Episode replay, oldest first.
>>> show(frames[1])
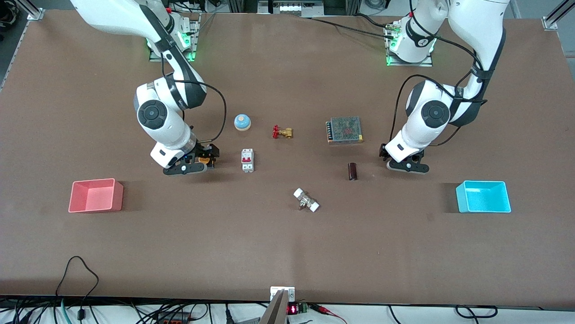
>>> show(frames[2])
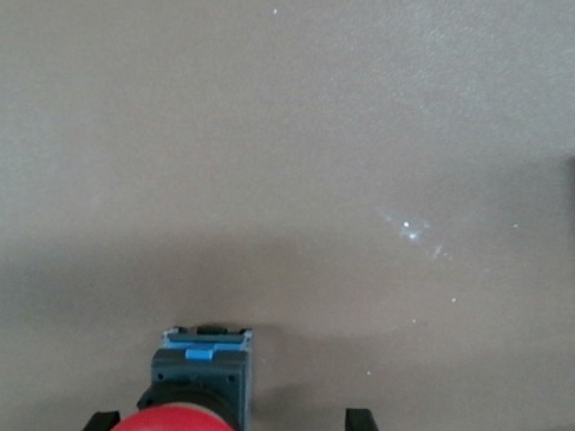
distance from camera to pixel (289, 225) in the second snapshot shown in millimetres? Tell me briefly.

Estimated at 188 mm.

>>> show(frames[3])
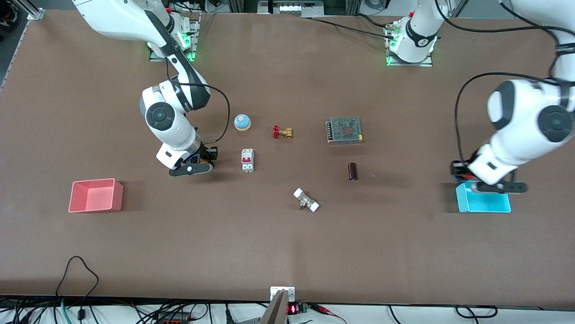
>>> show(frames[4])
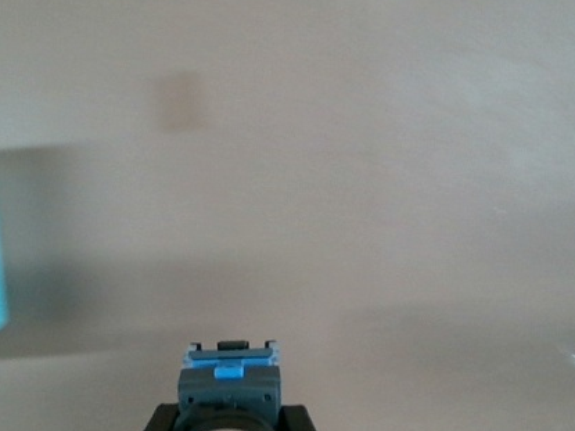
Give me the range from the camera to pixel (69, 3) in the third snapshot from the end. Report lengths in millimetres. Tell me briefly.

Roughly 181 mm.

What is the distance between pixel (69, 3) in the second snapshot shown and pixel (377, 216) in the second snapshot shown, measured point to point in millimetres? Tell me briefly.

About 128 mm, straight-line.

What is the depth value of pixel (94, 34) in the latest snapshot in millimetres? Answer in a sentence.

That's 274 mm.

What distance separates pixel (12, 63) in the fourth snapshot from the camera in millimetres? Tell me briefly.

Close to 275 mm.

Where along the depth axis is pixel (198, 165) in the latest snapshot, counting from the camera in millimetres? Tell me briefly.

277 mm, roughly.

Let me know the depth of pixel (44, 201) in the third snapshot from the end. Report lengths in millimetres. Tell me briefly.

About 186 mm.

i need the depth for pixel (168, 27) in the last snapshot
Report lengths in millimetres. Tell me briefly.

274 mm or so.

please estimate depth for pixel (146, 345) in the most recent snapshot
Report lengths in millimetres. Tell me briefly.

Depth: 280 mm.

